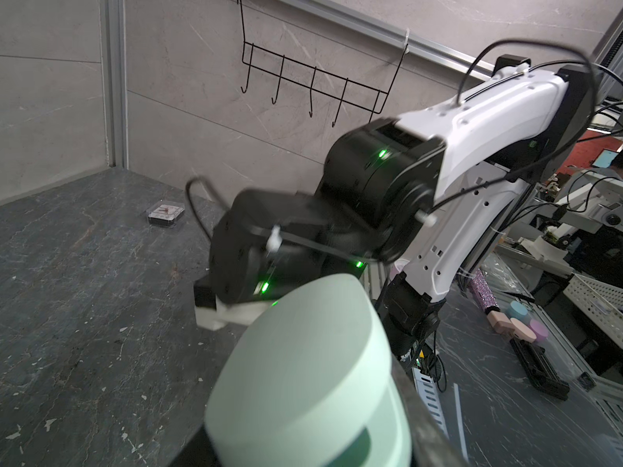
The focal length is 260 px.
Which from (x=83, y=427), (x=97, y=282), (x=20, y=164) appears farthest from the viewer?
(x=20, y=164)

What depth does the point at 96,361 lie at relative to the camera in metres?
0.344

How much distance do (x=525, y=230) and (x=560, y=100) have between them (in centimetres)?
114.8

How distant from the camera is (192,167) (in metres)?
0.751

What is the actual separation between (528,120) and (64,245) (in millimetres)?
685

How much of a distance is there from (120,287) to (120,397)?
17.3 cm

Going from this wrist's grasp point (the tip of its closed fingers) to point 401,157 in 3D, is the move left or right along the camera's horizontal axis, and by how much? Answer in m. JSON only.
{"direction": "right", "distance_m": 0.061}

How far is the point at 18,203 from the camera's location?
509 mm

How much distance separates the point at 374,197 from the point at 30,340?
1.467 feet

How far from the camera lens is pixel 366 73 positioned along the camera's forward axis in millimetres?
570

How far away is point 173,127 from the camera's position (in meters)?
0.705

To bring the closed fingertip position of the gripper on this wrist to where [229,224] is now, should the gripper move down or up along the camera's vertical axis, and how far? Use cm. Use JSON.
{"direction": "up", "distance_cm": 5.3}

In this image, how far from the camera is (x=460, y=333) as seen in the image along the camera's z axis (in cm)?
58.9

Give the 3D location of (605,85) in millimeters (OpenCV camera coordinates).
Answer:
(586, -275, 484)

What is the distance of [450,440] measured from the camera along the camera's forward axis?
63mm

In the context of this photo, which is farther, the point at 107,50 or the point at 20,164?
the point at 107,50

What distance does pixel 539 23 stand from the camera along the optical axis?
48.4 cm

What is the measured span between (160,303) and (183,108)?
0.485 metres

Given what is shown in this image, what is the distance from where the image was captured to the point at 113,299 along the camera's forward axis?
414 millimetres

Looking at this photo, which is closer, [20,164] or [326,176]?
[326,176]

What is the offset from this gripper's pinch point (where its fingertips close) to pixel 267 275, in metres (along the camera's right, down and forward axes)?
(-0.029, -0.023, 0.065)

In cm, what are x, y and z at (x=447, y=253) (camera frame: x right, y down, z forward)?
(19.4, 2.5, 36.4)

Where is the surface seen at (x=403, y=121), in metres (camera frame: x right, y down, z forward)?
(0.078, -0.088, 0.212)

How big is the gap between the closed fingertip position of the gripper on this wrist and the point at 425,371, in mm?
470

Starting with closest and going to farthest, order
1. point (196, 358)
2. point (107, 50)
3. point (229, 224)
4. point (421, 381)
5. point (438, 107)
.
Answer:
1. point (421, 381)
2. point (229, 224)
3. point (438, 107)
4. point (196, 358)
5. point (107, 50)

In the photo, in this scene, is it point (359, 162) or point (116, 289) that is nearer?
point (359, 162)

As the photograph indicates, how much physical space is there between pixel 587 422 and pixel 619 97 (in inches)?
23.76
